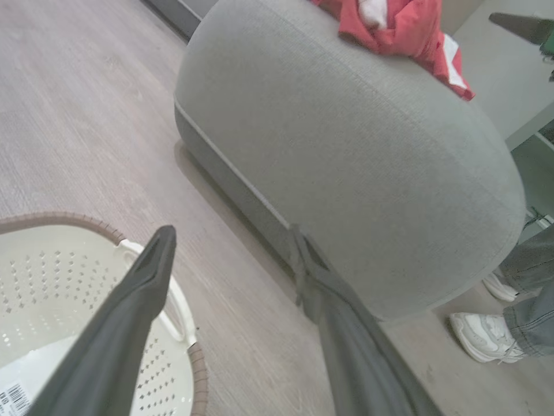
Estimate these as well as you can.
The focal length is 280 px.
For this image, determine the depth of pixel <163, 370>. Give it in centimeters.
Pixel <163, 370> has a depth from the camera of 26.0 centimetres.
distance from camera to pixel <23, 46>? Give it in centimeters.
From the lens, pixel <23, 46> is about 55.0 centimetres away.
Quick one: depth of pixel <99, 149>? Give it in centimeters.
Seen from the camera, pixel <99, 149> lies at a depth of 50.0 centimetres.
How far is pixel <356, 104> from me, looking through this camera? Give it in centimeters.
Relative to the camera, pixel <356, 104> sits at a depth of 38.0 centimetres.
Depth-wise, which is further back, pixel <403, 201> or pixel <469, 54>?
Of pixel <403, 201> and pixel <469, 54>, the one with the larger depth is pixel <469, 54>.
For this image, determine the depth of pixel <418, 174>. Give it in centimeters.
From the lens, pixel <418, 174> is about 36.6 centimetres away.
